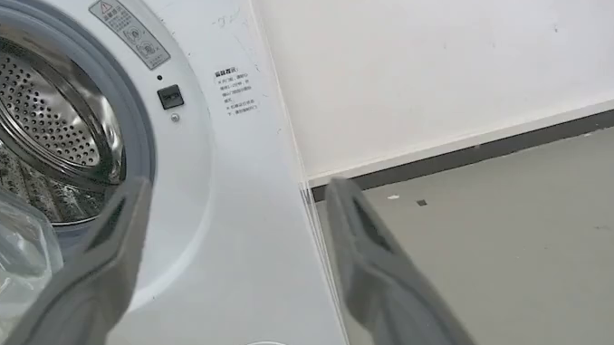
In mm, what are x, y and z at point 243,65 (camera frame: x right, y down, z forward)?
(-60, -100, 410)

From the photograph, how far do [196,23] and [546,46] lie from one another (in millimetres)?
831

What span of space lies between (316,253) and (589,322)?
42.4 cm

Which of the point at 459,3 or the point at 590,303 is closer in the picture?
the point at 590,303

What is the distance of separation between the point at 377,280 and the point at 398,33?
90.6 cm

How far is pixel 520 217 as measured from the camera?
897 mm

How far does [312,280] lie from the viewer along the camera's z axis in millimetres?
540

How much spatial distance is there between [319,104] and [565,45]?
0.504 m

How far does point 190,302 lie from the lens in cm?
53.9

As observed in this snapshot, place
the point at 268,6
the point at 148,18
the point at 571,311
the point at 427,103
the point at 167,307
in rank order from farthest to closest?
the point at 427,103, the point at 268,6, the point at 571,311, the point at 167,307, the point at 148,18

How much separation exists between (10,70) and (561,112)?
1.136m

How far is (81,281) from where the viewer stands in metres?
0.075

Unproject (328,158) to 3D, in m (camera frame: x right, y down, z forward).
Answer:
(0.044, -0.031, 1.036)

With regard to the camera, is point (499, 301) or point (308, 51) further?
point (308, 51)

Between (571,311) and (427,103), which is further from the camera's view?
(427,103)

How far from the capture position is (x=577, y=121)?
3.451 feet

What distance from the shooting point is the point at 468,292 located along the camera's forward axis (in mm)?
770

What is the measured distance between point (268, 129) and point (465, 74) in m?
0.666

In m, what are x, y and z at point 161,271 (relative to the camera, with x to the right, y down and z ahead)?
(-0.180, 0.123, 0.530)

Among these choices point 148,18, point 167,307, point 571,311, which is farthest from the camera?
point 571,311

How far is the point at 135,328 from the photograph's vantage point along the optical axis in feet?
1.798

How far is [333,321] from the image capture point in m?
0.576

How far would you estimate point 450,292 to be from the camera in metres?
0.780
